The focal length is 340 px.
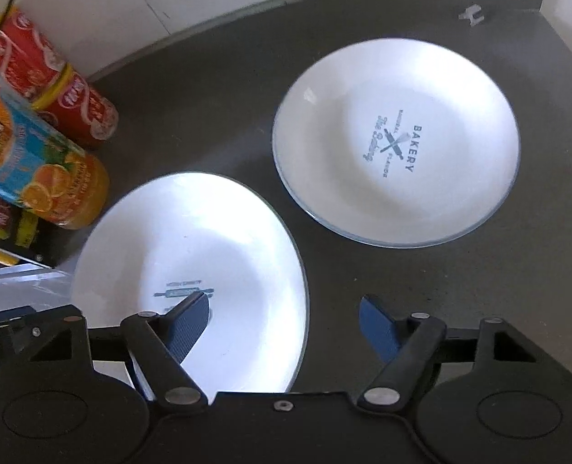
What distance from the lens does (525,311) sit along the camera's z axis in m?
0.177

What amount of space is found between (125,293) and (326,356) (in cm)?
16.7

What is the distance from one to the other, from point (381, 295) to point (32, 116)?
30.3cm

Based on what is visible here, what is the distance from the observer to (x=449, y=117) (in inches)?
8.91

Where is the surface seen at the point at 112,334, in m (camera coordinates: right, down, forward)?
(-0.048, 0.029, 0.082)

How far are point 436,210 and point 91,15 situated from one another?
36.0cm

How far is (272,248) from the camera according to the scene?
221mm

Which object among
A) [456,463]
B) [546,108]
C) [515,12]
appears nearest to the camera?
[456,463]

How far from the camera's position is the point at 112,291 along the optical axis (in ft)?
0.821

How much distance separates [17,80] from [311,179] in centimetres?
29.2

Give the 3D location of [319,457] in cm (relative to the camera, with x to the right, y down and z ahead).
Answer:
(0.5, 3.5, 4.4)

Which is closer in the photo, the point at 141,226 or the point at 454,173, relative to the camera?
the point at 454,173

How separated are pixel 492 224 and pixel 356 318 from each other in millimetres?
114

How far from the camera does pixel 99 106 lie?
0.314 meters

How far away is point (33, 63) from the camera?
0.225 meters

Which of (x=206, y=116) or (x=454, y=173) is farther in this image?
(x=206, y=116)

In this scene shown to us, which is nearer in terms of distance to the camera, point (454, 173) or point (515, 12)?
point (454, 173)

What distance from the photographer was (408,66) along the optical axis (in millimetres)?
237

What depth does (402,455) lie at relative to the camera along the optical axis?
4.3 centimetres

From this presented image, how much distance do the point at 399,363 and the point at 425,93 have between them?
0.235 m

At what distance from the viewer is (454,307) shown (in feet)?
0.636

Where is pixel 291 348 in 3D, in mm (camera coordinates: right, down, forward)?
(4, 71, 196)

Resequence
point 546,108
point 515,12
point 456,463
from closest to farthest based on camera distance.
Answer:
point 456,463 < point 546,108 < point 515,12
